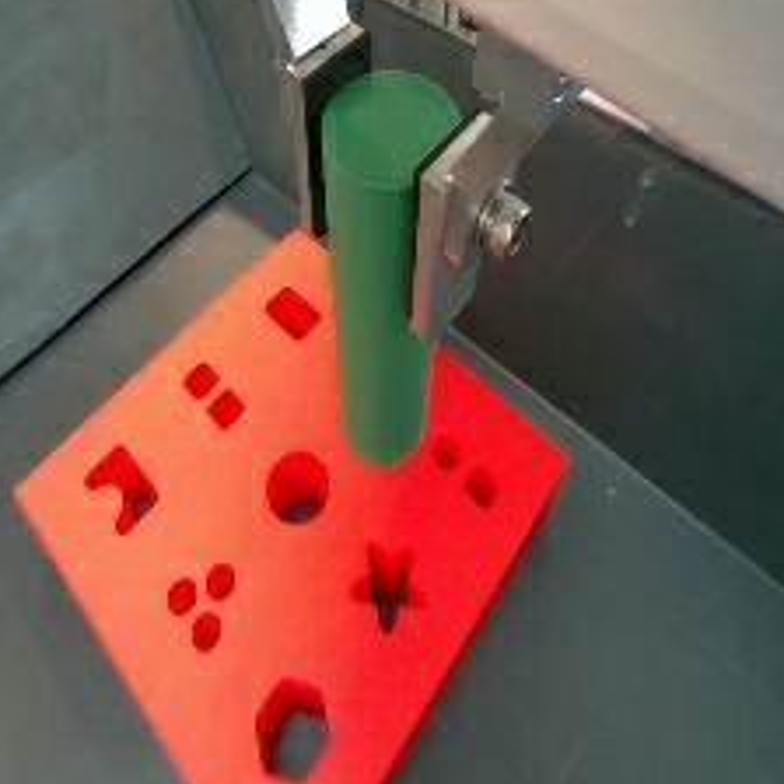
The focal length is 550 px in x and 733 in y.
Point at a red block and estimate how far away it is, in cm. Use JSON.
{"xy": [215, 526], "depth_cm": 30.0}
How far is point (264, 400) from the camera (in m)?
0.338
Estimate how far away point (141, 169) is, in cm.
47.3
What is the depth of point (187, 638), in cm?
27.1
